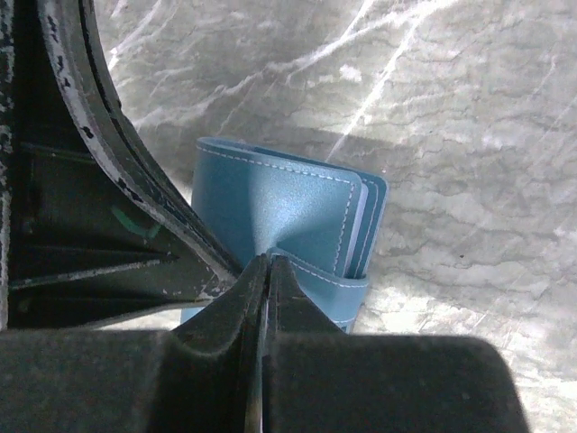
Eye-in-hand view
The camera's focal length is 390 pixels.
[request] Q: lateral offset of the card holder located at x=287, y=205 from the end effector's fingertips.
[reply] 0.7 centimeters right, more or less.
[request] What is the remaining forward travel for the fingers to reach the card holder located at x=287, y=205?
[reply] 1.7 centimeters along the approach axis.
